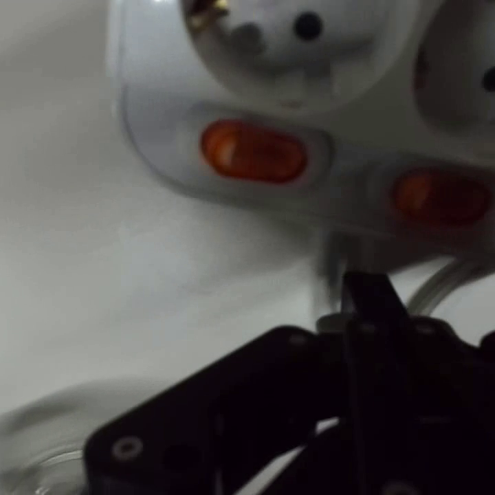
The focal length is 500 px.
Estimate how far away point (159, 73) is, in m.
0.104
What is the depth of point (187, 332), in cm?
19.0
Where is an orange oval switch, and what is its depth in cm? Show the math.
Pixel: (254, 152)
Opposite edges: (246, 180), (260, 125)
Apparent span = √((260 − 246)² + (180 − 125)²) = 57 px
True span ≈ 1.3 cm
Depth = focal length × true span ÷ apparent span = 500 × 1.3 ÷ 57 = 11.4 cm
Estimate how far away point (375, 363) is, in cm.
10.5
